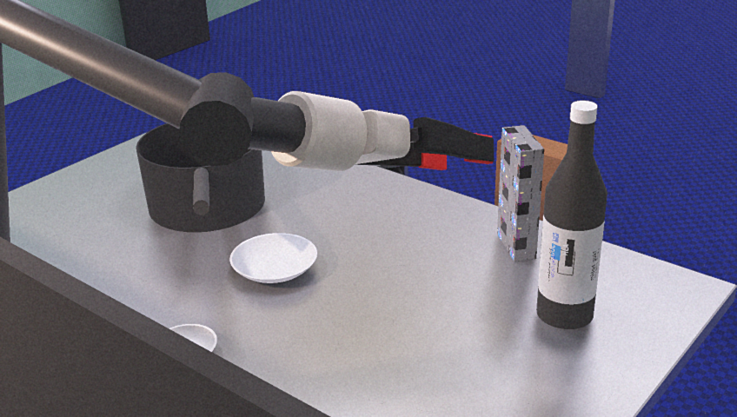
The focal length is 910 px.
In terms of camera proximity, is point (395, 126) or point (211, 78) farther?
point (395, 126)

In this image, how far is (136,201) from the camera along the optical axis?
1.540 metres

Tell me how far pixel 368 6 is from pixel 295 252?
13.204ft

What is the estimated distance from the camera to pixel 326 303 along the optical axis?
49.79 inches

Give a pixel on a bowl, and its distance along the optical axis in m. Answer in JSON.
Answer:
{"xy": [273, 257], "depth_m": 1.366}

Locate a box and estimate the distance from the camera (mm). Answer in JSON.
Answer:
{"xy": [520, 192], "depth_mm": 1287}

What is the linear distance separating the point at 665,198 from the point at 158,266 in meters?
2.228

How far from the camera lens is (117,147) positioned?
1734 millimetres

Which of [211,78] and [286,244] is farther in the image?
[286,244]

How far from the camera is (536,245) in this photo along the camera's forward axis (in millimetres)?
1336

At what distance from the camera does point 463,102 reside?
393.7cm

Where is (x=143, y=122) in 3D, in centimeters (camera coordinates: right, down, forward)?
(-94.6, -36.1, 383.8)

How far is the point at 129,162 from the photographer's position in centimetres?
167.3

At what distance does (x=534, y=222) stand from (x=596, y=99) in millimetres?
2752

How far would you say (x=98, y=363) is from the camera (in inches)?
27.03

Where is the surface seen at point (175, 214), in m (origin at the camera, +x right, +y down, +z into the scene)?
(-0.303, 0.009, 1.434)

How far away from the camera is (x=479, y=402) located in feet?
3.539

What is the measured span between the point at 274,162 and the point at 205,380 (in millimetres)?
1082
